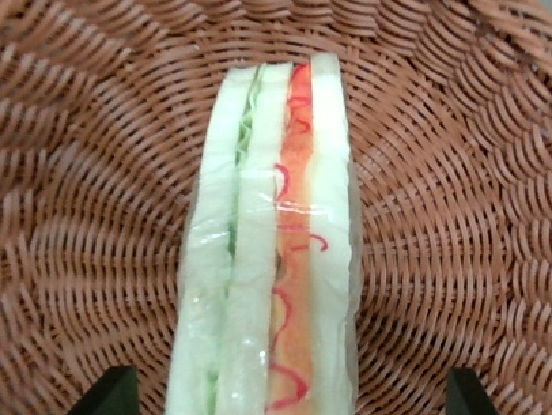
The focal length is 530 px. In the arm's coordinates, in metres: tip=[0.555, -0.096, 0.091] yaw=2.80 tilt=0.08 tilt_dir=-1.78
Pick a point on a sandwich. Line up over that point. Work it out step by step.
Sandwich: at (267, 297)
Going straight down, the gripper lands at: (296, 376)
Gap right in the image ≈ -0.006 m
Gap up in the image ≈ 0.030 m
Image right, in the arm's axes = (cos(yaw), sin(yaw)) = (cos(2.80), sin(2.80)) = (-0.942, 0.335)
Image up, in the arm's axes = (-sin(yaw), cos(yaw)) = (-0.335, -0.942)
Move = gap right * image right + gap up * image up = -0.006 * (-0.942, 0.335) + 0.030 * (-0.335, -0.942) = (-0.004, -0.030) m
New position = tip + move = (0.555, -0.096) + (-0.004, -0.030) = (0.551, -0.126) m
Length of the move = sqrt((-0.004)^2 + (-0.030)^2) = 0.030 m
Lined up to begin with (within 0.02 m)? 0.030 >= 0.02, so no
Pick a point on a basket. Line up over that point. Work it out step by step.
Basket: at (495, 187)
Going straight down, the gripper lands at: (296, 376)
Gap right in the image ≈ 0.082 m
Gap up in the image ≈ 0.055 m
Image right, in the arm's axes = (cos(yaw), sin(yaw)) = (cos(2.80), sin(2.80)) = (-0.942, 0.335)
Image up, in the arm's axes = (-sin(yaw), cos(yaw)) = (-0.335, -0.942)
Move = gap right * image right + gap up * image up = 0.082 * (-0.942, 0.335) + 0.055 * (-0.335, -0.942) = (-0.096, -0.024) m
New position = tip + move = (0.555, -0.096) + (-0.096, -0.024) = (0.459, -0.120) m
Length of the move = sqrt((-0.096)^2 + (-0.024)^2) = 0.099 m
Lined up to begin with (within 0.02 m)? 0.099 >= 0.02, so no
